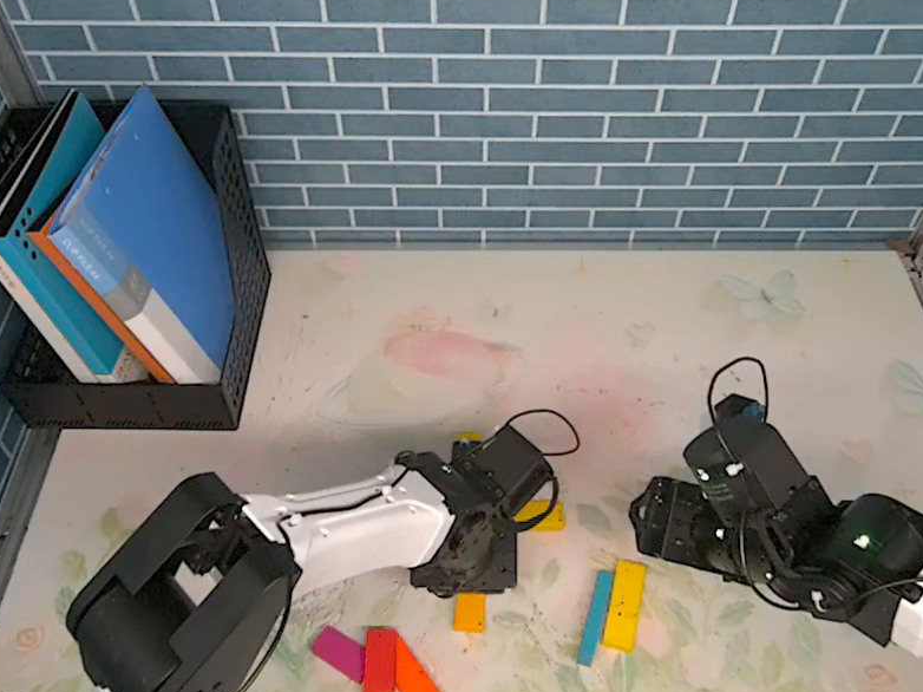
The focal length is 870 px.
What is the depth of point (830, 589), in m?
0.541
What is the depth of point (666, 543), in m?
0.702
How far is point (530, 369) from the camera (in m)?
1.113
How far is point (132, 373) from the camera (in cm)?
101.0
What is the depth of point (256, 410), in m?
1.062
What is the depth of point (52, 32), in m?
1.006
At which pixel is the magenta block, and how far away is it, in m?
(331, 647), 0.872 m
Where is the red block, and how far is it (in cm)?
(381, 667), 84.3 cm
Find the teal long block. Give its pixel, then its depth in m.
(600, 602), 0.877 m
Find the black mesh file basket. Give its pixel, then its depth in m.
(40, 382), 1.053 m
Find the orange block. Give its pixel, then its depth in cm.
(417, 687), 85.1 cm
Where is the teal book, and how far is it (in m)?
(4, 234), 0.815 m
